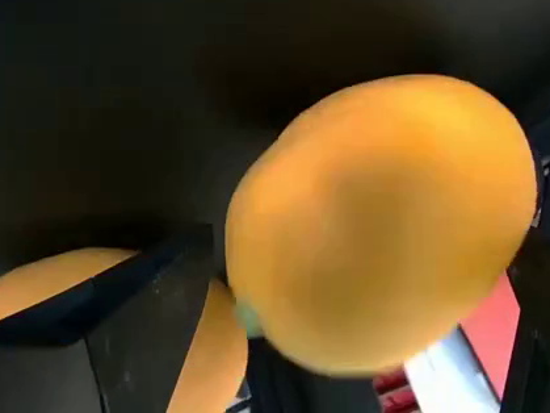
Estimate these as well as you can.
The orange fruit within 40 millimetres of the fingers' ends?
yes
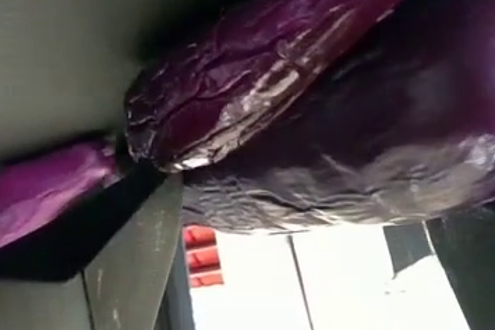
The eggplants seen at x=425, y=116 within 98 millimetres of the fingers' ends?
yes
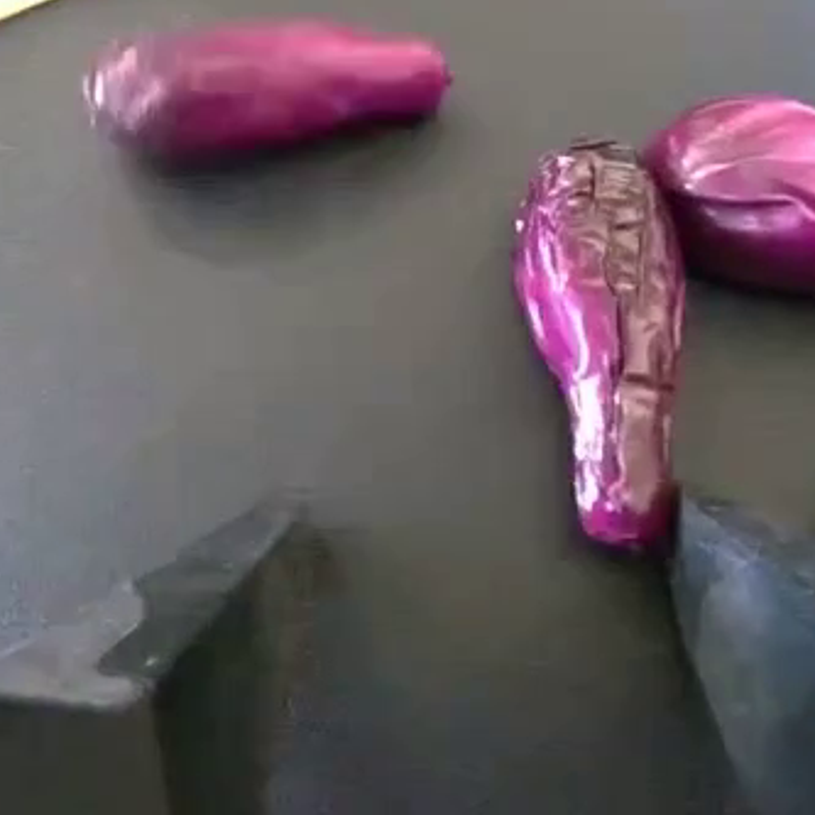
The wrinkled eggplant within 20 millimetres of the fingers' ends?
no
